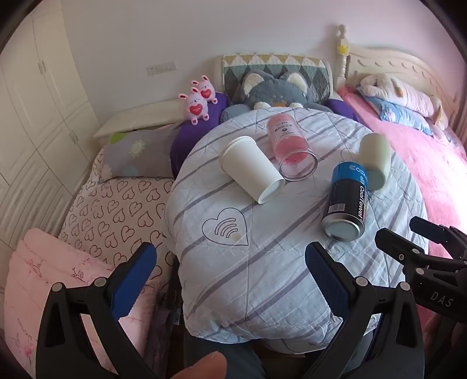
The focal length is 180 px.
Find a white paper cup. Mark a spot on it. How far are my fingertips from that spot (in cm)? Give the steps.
Where the fingertips would meet: pixel (229, 238), depth: about 13.1 cm
White paper cup: pixel (242, 159), depth: about 26.0 cm
Ahead = object depth - fingertip depth = 26.0 - 13.1 = 12.9 cm
Right of the fingertips: about 1.9 cm
Down from the fingertips: about -8.1 cm
Distance = sqrt(ahead^2 + right^2 + down^2) = sqrt(12.9^2 + 1.9^2 + (-8.1)^2) = 15.4 cm
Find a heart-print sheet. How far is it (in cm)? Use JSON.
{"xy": [114, 215], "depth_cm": 83.0}
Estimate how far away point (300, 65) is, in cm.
83.0
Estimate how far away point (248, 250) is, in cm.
22.7
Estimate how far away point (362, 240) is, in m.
0.21
